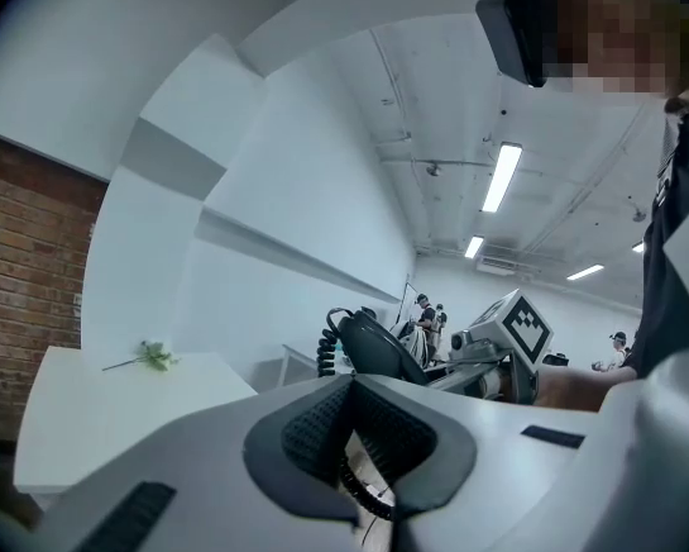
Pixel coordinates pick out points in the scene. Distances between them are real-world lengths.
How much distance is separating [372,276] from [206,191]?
1815 millimetres

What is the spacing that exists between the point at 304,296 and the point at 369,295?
4.030 feet

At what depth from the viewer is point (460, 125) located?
1.297 m

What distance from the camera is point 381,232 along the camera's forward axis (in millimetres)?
2210

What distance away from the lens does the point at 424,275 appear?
4.004 meters

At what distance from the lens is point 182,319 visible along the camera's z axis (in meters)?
0.728

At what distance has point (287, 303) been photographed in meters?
1.295

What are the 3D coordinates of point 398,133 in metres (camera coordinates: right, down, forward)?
(0.508, -1.366, 1.551)

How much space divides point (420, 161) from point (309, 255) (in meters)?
1.601

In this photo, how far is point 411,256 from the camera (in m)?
3.737

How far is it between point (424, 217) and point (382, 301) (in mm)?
1521

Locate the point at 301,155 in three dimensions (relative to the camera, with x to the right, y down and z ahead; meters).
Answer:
(-0.258, -0.719, 1.022)

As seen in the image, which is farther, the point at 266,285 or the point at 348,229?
the point at 348,229

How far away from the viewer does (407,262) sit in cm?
354.3

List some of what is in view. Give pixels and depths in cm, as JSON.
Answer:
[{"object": "handset", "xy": [376, 347], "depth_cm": 15.5}]

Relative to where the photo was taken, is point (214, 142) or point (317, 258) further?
point (317, 258)

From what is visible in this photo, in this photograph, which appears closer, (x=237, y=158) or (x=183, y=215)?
(x=183, y=215)

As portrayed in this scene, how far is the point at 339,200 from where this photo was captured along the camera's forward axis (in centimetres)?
142.6
